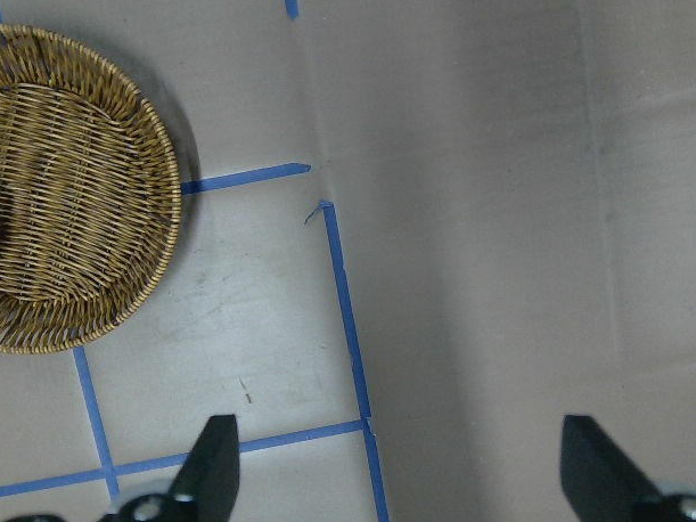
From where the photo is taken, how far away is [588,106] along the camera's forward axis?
451 mm

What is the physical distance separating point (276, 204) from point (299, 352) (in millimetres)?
132

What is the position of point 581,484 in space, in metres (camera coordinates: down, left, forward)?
(0.055, -0.057, 0.131)

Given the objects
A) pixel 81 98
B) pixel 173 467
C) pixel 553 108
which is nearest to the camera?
pixel 81 98

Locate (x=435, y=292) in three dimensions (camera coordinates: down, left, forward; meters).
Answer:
(0.028, -0.078, 0.471)

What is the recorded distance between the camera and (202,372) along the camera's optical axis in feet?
1.549

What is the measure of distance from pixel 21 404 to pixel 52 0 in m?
0.340

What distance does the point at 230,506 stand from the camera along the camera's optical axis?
0.138 meters

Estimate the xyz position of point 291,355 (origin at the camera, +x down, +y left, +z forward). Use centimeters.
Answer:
(8.3, 5.1, 47.3)

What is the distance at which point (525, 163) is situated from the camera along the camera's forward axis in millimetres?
456

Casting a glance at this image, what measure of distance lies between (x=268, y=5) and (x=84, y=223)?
233mm

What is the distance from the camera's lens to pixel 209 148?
0.441 metres

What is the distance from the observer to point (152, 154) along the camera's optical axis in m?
0.420

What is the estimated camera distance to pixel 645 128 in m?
0.457

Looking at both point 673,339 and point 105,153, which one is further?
point 673,339

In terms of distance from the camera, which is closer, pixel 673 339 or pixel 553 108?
pixel 553 108

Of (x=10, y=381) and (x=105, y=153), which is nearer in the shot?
(x=105, y=153)

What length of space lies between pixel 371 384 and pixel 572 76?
31.7 cm

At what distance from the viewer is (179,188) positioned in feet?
1.363

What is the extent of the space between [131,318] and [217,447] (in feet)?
1.208

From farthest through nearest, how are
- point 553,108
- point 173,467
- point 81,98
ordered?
point 173,467 > point 553,108 > point 81,98

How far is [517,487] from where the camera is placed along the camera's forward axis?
0.507 metres

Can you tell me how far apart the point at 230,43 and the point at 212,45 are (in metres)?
0.015
